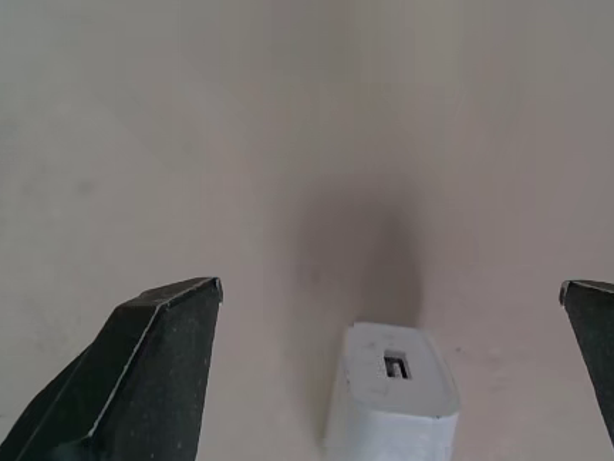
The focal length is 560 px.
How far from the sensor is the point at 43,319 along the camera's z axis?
140 millimetres

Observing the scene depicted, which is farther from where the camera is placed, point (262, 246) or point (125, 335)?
point (262, 246)

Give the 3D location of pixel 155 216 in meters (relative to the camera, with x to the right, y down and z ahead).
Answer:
(-0.035, -0.003, 0.134)

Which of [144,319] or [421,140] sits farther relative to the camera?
[421,140]

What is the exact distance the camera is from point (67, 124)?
13.0cm

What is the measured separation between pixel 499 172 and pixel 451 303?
0.034m

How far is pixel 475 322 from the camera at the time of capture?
0.451ft

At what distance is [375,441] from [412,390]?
1.3 centimetres

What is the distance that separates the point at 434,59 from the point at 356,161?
0.029 meters

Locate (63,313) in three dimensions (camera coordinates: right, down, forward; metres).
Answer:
(-0.059, 0.020, 0.139)

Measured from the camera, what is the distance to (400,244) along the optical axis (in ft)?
0.442

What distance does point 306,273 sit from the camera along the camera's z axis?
5.36 inches

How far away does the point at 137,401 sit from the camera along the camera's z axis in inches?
2.68

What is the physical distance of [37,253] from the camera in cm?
13.6

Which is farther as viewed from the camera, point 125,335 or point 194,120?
point 194,120

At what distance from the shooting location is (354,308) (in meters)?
0.138

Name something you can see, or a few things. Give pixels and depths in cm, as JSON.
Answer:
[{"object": "charger", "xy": [391, 419], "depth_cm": 10.9}]

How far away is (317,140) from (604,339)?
0.074 meters
